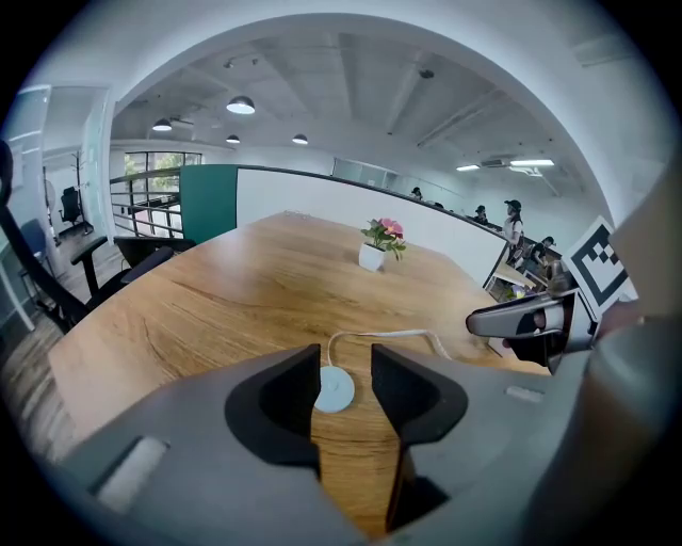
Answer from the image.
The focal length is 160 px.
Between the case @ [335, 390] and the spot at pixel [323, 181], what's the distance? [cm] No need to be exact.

85 centimetres

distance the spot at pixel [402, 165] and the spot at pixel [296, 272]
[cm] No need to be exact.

623 centimetres

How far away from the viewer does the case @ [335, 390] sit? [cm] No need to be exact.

15 centimetres

